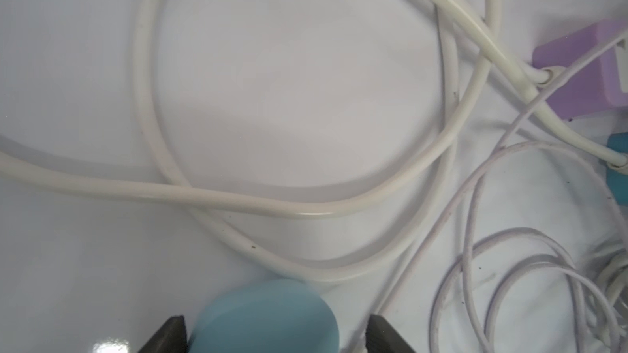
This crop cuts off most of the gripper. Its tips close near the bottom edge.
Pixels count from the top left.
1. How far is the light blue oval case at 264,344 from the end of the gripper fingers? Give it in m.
0.008 metres.
